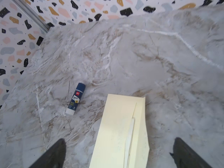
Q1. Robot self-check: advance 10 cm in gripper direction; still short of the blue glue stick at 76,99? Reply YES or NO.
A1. YES.

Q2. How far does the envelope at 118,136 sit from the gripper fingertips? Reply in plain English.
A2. Measured from the fingertips, the envelope at 118,136 is 0.229 m away.

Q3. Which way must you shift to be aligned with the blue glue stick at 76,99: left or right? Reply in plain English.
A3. To reach the blue glue stick at 76,99, the hand has to go left.

